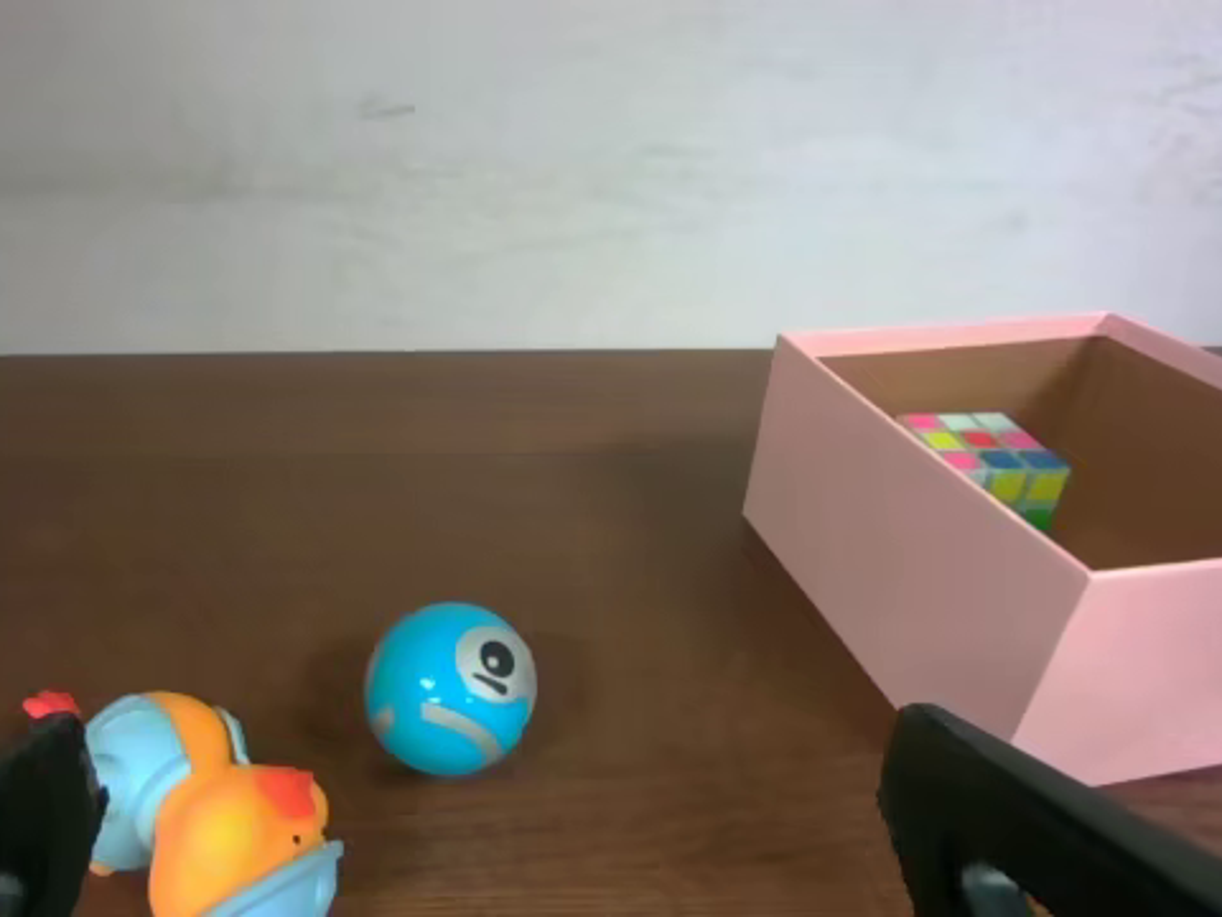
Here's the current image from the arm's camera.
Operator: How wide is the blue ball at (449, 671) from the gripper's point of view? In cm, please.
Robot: 5.6
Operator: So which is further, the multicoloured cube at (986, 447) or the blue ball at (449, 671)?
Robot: multicoloured cube
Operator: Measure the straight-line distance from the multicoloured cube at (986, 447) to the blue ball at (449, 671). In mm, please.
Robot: 280
